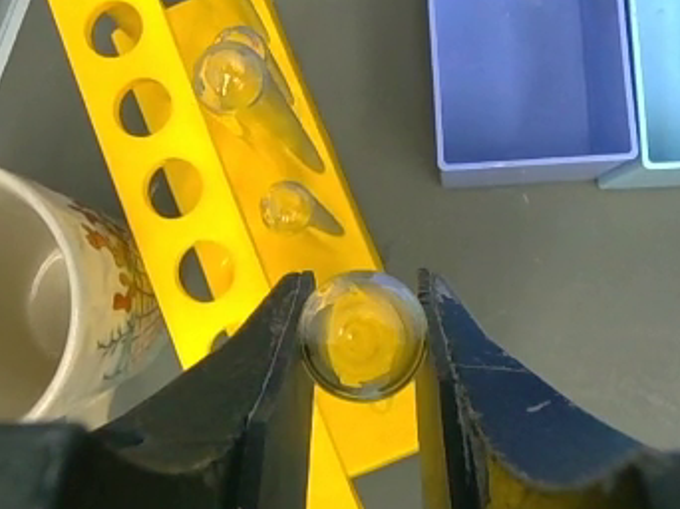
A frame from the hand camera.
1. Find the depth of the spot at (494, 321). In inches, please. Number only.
14.0
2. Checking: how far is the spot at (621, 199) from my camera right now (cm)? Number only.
35.4
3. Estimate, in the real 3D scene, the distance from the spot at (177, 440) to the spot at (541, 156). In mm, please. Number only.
305
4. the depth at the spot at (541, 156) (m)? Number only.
0.353
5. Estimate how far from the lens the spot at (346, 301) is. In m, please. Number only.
0.123
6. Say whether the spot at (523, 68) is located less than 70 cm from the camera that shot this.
yes
